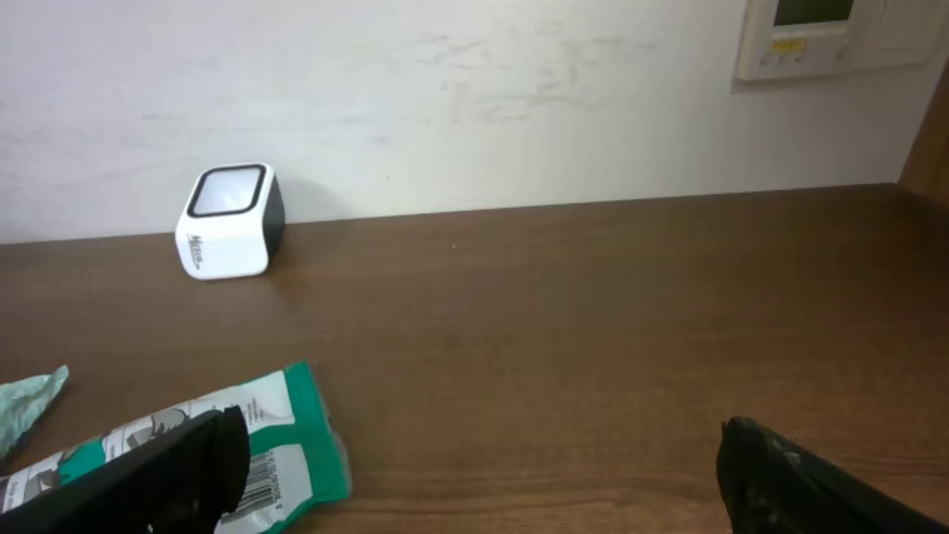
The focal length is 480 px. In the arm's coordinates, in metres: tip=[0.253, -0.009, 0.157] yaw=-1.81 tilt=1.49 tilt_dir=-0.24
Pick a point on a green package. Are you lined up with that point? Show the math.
Green package: at (298, 476)
Spot straight below the gripper: below the image
Gap right in the image ≈ -0.111 m
Gap up in the image ≈ 0.112 m
Image right, in the arm's axes = (cos(yaw), sin(yaw)) = (cos(-1.81), sin(-1.81)) = (-0.237, -0.972)
Image up, in the arm's axes = (-sin(yaw), cos(yaw)) = (0.972, -0.237)
Move = gap right · image right + gap up · image up = -0.111 · (-0.237, -0.972) + 0.112 · (0.972, -0.237) = (0.135, 0.081) m
Goal = tip + move = (0.253, -0.009) + (0.135, 0.081) = (0.388, 0.072) m
Distance to move = √(0.135² + 0.081²) = 0.157 m
Lined up (within 0.02 m)? 0.157 ≥ 0.02, so no
